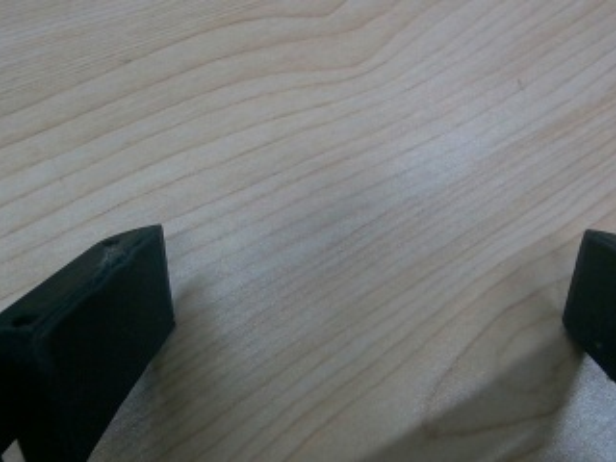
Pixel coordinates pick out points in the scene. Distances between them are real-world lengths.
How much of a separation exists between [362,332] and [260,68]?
0.087m

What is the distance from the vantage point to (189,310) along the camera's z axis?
100 millimetres

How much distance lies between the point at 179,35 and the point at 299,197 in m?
0.074

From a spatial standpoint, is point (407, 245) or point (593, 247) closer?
point (593, 247)

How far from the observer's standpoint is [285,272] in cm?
10.3

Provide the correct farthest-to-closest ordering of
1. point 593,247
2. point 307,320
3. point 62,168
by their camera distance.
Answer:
point 62,168
point 307,320
point 593,247

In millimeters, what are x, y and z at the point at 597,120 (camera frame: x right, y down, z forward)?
(85, -33, 118)

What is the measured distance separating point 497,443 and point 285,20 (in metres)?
0.137

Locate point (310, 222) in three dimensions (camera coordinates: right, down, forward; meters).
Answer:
(0.001, -0.002, 0.108)

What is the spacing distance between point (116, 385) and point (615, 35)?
6.79 inches

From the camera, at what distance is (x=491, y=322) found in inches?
3.73

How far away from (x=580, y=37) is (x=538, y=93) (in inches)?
1.22

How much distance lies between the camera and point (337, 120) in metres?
0.122

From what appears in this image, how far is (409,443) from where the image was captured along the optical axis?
8.5 centimetres

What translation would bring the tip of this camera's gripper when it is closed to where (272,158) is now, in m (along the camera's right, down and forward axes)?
(-0.025, -0.028, 0.004)

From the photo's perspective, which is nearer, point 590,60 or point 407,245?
point 407,245

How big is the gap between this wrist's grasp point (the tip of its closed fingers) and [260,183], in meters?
0.035

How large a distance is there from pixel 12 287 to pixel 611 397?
0.460 ft

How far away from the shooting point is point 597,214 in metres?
0.105

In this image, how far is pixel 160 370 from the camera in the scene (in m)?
0.094

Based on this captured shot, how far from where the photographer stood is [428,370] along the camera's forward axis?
9.1cm

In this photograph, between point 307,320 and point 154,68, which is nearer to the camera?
point 307,320

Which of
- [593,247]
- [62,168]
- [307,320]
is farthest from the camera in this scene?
[62,168]

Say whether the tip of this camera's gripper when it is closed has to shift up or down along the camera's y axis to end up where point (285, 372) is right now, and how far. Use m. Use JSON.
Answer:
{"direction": "down", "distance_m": 0.024}

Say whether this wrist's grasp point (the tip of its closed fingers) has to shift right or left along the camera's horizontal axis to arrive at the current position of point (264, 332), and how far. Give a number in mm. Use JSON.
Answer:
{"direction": "left", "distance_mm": 25}

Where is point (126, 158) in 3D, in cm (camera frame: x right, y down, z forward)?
(-5.1, -2.0, 11.9)

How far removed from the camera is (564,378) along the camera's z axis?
0.291ft
